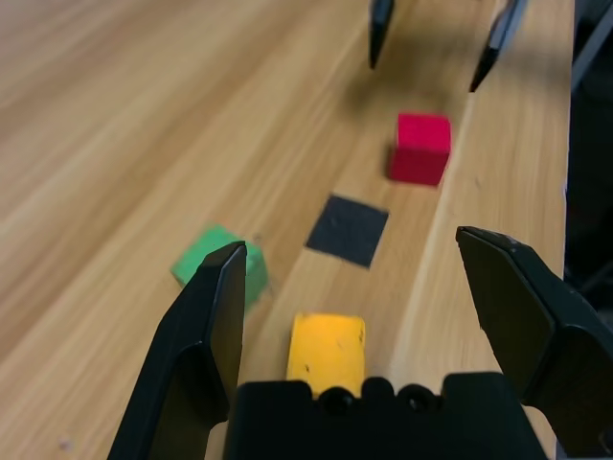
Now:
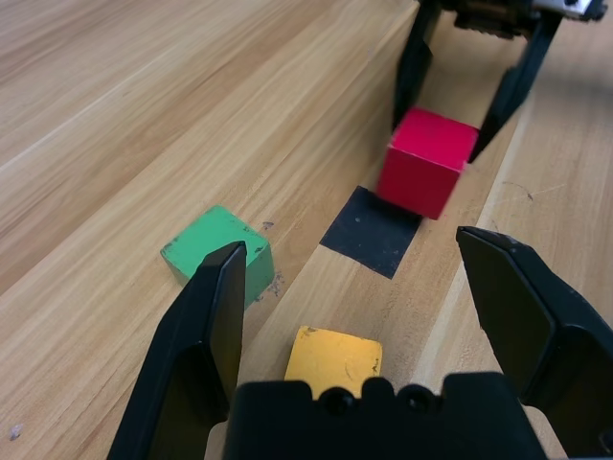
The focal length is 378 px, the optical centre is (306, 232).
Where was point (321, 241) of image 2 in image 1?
[305, 244]
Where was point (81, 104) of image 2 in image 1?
[75, 152]
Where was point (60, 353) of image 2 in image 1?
[94, 368]
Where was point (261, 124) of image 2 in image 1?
[240, 149]
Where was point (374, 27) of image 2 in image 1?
[328, 51]
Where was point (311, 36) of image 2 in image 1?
[274, 66]
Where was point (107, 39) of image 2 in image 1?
[89, 89]
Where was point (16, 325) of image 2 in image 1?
[51, 351]
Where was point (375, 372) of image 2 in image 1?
[362, 344]
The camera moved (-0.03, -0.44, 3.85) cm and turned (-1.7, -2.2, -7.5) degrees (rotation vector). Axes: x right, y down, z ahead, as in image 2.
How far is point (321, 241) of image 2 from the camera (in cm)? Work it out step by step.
In image 1: (305, 244)
Lens distortion: small
Without the rotation = (305, 244) rotated by (1.7, 2.2, 7.5) degrees = (319, 234)
Parallax in y = 234 - 241 = -7 px, too small to triangulate
Estimated depth: about 24.2 cm
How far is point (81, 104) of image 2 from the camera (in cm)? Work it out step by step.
In image 1: (75, 152)
Lens distortion: small
Without the rotation = (75, 152) rotated by (1.7, 2.2, 7.5) degrees = (106, 114)
Parallax in x = 106 - 81 = 25 px
Pixels from centre = 106 - 306 = -200 px
Depth = (focal length * move right - pixels from centre * move ahead) / parallax = (378 * (-0.03) - (-200) * 3.85) / 25 = (-11.34 - (-770)) / 25 = 758.66 / 25 = 30.3 cm
